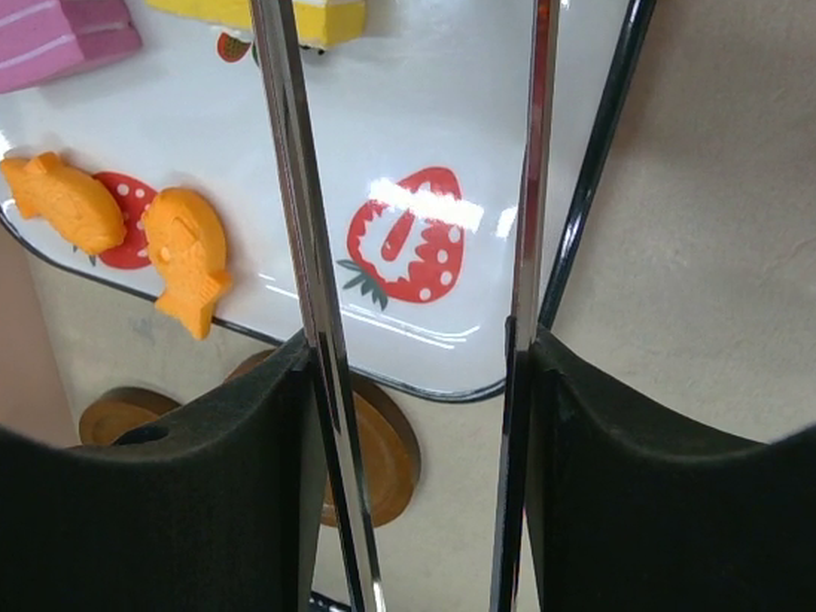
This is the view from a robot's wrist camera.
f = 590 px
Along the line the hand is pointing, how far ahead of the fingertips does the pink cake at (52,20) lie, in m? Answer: About 0.104 metres
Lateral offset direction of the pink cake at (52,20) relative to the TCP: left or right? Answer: Left
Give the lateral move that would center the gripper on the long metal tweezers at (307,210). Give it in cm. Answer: 1.9 centimetres to the left
